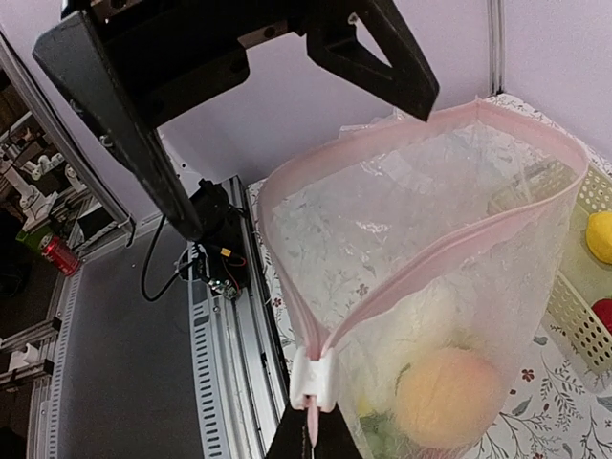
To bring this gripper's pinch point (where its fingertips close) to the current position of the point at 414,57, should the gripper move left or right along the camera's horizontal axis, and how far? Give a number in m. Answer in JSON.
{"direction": "right", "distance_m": 0.030}

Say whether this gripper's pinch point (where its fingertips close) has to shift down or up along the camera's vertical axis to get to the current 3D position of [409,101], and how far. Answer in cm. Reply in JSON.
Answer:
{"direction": "up", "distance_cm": 9.3}

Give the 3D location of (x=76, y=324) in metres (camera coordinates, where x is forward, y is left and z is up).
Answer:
(0.571, 0.509, -0.213)

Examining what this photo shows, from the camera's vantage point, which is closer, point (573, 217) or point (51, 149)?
point (573, 217)

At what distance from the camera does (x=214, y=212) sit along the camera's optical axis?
485 millimetres

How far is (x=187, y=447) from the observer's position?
35.4cm

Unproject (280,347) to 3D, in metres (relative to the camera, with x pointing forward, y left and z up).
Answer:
(0.437, 0.037, -0.168)

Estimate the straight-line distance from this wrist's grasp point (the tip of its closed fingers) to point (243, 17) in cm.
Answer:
14.4

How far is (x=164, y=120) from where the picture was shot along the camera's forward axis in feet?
0.424

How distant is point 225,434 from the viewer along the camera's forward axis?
357mm

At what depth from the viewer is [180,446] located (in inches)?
14.01

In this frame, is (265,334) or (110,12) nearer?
(110,12)

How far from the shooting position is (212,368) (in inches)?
16.93

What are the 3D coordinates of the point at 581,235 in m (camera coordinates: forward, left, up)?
(0.381, -0.425, -0.012)

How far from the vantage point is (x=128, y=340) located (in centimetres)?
50.4

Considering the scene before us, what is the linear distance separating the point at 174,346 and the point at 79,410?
0.245 m

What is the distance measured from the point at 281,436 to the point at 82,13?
0.415ft

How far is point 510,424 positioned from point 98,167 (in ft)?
2.789

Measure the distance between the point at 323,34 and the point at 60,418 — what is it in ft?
2.333

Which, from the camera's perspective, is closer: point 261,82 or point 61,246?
point 261,82

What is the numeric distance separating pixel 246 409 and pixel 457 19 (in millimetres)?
868

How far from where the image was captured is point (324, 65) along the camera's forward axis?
0.443 ft

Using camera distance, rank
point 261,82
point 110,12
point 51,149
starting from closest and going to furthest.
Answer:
point 110,12 → point 261,82 → point 51,149

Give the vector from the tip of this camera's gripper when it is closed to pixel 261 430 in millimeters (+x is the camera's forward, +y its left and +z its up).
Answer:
(260, 59, -203)

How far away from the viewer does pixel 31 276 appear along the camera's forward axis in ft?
7.869

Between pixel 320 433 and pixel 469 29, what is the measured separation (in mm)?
856

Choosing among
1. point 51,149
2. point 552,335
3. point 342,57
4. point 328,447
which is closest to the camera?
point 328,447
